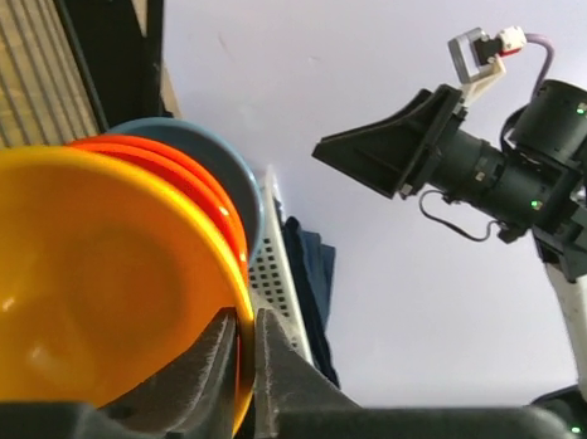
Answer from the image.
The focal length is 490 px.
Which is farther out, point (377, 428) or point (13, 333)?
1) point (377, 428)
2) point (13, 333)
2
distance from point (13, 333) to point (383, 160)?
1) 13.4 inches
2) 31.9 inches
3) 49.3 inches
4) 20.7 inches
1
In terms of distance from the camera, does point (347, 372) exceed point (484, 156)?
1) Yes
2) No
1
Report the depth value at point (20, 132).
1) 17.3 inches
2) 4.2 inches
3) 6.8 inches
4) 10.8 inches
4
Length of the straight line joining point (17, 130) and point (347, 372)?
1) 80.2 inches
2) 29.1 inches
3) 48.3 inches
2
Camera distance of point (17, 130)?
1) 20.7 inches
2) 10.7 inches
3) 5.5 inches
2
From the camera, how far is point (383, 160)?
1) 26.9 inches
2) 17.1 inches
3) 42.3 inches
2
